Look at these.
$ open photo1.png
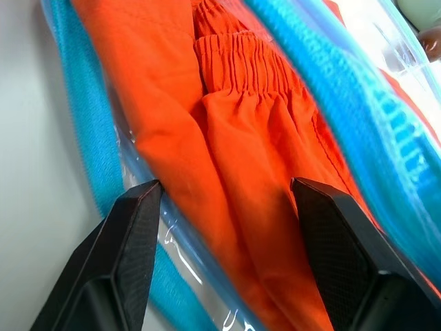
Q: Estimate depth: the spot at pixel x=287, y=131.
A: 11.9 cm
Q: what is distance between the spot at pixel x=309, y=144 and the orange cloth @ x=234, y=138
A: 4.4 cm
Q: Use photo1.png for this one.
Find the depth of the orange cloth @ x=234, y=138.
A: 10.1 cm
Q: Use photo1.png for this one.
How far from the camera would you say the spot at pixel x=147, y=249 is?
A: 7.8 cm
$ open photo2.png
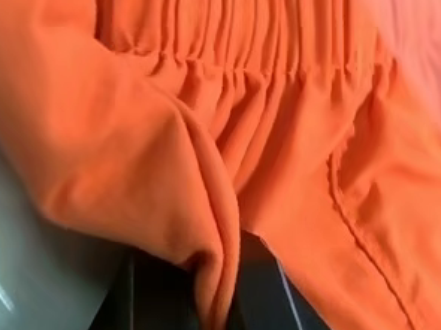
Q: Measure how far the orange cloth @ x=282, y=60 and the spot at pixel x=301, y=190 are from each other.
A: 2.5 cm
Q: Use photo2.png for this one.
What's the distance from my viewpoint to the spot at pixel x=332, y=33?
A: 11.9 cm
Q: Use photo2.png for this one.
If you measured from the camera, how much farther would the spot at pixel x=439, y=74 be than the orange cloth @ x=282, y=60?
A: 4.0 cm
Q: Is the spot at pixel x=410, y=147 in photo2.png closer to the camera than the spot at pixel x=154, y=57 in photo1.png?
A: No
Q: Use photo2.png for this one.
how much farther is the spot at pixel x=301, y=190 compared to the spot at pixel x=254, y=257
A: 3.4 cm
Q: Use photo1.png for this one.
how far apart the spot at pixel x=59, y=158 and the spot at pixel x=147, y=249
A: 4.9 cm
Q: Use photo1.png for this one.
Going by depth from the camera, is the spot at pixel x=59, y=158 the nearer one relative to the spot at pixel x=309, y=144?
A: Yes
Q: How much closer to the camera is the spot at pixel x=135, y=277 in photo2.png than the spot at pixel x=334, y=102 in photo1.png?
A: 3.5 cm
